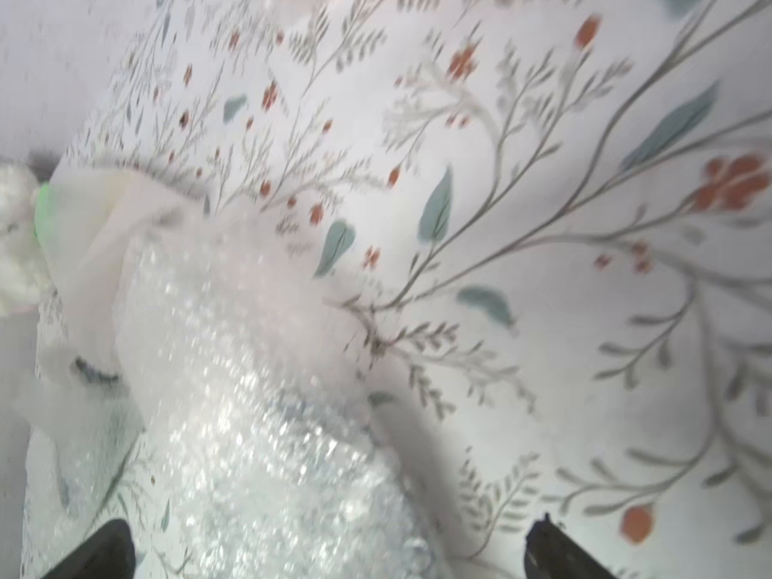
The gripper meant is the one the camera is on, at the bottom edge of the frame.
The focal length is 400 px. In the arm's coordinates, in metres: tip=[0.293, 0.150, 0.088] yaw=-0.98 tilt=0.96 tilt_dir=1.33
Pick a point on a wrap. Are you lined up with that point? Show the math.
Wrap: at (259, 432)
Going straight down, the gripper lands at: (478, 494)
Offset right in the image ≈ -0.082 m
Offset up in the image ≈ 0.019 m
Image right, in the arm's axes = (cos(yaw), sin(yaw)) = (cos(-0.98), sin(-0.98)) = (0.557, -0.830)
Image up, in the arm's axes = (-sin(yaw), cos(yaw)) = (0.830, 0.557)
Move = offset right × image right + offset up × image up = -0.082 × (0.557, -0.830) + 0.019 × (0.830, 0.557) = (-0.030, 0.079) m
Goal = tip + move = (0.293, 0.150) + (-0.030, 0.079) = (0.263, 0.229) m
Length of the move = √((-0.030)² + 0.079²) = 0.085 m
Lined up (within 0.02 m)? 0.085 ≥ 0.02, so no
